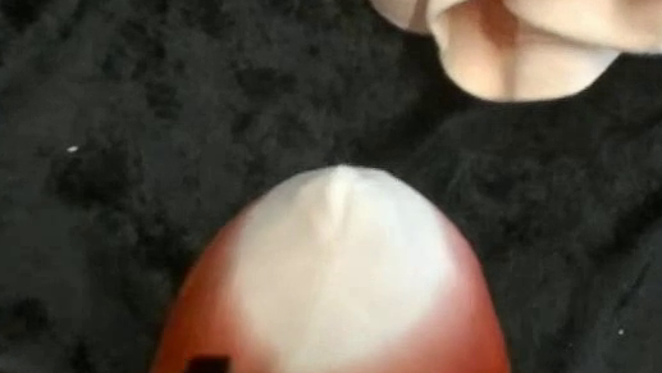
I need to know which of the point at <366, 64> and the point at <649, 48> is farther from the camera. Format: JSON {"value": "point at <366, 64>"}
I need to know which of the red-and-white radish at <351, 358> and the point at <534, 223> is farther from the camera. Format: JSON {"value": "point at <534, 223>"}
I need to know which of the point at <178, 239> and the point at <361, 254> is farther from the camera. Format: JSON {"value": "point at <178, 239>"}
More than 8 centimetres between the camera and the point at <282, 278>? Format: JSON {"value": true}
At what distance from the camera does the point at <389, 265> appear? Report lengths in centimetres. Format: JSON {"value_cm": 17.6}
